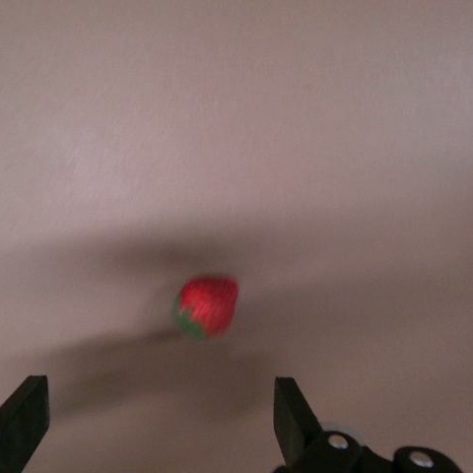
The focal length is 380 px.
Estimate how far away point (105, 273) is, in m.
0.212
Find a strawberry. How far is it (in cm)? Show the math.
Pixel: (204, 307)
Endpoints: (173, 307), (234, 307)
Span in the image = 234 - 173 = 61 px
Actual span: about 3.2 cm
Distance = focal length * actual span / span in the image = 380 * 3.2 / 61 = 19.9 cm
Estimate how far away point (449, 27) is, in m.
0.225
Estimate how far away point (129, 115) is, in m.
0.207
